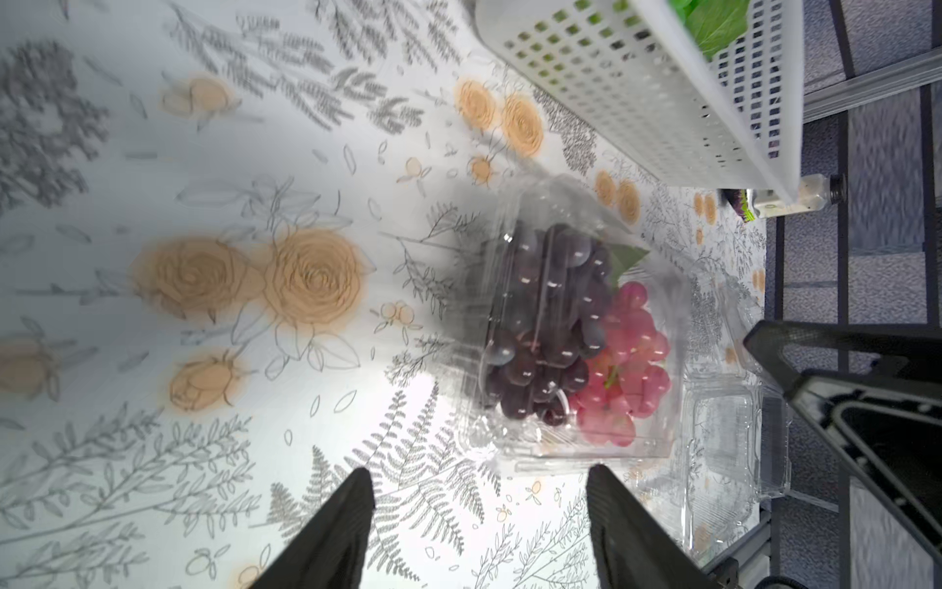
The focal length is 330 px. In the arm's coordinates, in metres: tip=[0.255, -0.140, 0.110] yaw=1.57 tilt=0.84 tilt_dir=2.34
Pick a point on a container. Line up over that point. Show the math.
Container: at (570, 311)
Going straight down, the gripper lands at: (363, 411)
Gap right in the image: about 0.076 m
Gap up in the image: about 0.046 m
Image right, in the arm's axes = (cos(yaw), sin(yaw)) = (cos(1.57), sin(1.57)) = (0.001, 1.000)
Image up, in the arm's axes = (-sin(yaw), cos(yaw)) = (-1.000, 0.001)
Move = gap right * image right + gap up * image up = 0.076 * (0.001, 1.000) + 0.046 * (-1.000, 0.001) = (-0.046, 0.076) m
New position = tip + move = (0.255, -0.140) + (-0.046, 0.076) = (0.209, -0.064) m
Distance to move = sqrt((-0.046)^2 + 0.076^2) = 0.089 m
Lined up before the move (within 0.02 m)? 0.089 >= 0.02, so no
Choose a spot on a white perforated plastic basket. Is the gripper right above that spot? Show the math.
White perforated plastic basket: at (704, 121)
Going straight down, the gripper lands at: (363, 411)
Gap right in the image: about 0.186 m
Gap up in the image: about 0.163 m
Image right, in the arm's axes = (cos(yaw), sin(yaw)) = (cos(1.57), sin(1.57)) = (0.001, 1.000)
Image up, in the arm's axes = (-sin(yaw), cos(yaw)) = (-1.000, 0.001)
Move = gap right * image right + gap up * image up = 0.186 * (0.001, 1.000) + 0.163 * (-1.000, 0.001) = (-0.163, 0.186) m
New position = tip + move = (0.255, -0.140) + (-0.163, 0.186) = (0.092, 0.046) m
Distance to move = sqrt((-0.163)^2 + 0.186^2) = 0.247 m
Lined up (within 0.02 m)? 0.247 >= 0.02, so no
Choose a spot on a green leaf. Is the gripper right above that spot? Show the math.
Green leaf: at (718, 25)
Going straight down, the gripper lands at: (363, 411)
Gap right in the image: about 0.304 m
Gap up in the image: about 0.302 m
Image right, in the arm's axes = (cos(yaw), sin(yaw)) = (cos(1.57), sin(1.57)) = (0.001, 1.000)
Image up, in the arm's axes = (-sin(yaw), cos(yaw)) = (-1.000, 0.001)
Move = gap right * image right + gap up * image up = 0.304 * (0.001, 1.000) + 0.302 * (-1.000, 0.001) = (-0.302, 0.304) m
New position = tip + move = (0.255, -0.140) + (-0.302, 0.304) = (-0.047, 0.164) m
Distance to move = sqrt((-0.302)^2 + 0.304^2) = 0.429 m
Lined up (within 0.02 m)? 0.429 >= 0.02, so no
